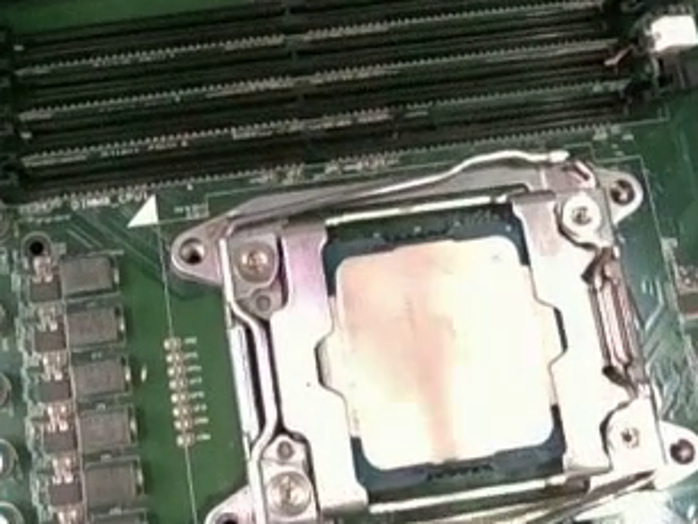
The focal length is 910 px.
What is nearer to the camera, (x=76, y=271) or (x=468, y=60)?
(x=76, y=271)

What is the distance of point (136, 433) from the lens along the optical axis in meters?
0.181

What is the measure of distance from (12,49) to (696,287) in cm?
15.5

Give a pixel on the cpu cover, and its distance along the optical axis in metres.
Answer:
[273,360], 0.183 metres

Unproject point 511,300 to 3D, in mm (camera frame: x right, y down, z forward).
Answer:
(33, 8, 187)

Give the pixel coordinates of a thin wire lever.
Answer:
[387, 186]

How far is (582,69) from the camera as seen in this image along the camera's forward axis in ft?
0.666

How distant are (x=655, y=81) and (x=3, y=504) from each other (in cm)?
15.8

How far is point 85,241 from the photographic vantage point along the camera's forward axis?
7.38 inches

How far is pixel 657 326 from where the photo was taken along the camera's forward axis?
0.197 meters

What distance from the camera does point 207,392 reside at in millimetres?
185

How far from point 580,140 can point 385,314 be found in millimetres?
61

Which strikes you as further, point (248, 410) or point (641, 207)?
point (641, 207)

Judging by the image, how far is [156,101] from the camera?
0.193 meters

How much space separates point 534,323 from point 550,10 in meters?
0.072

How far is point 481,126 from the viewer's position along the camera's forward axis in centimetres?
19.9

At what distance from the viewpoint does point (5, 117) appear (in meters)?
0.177

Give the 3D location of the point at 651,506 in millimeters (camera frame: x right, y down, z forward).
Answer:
(61, 50, 189)
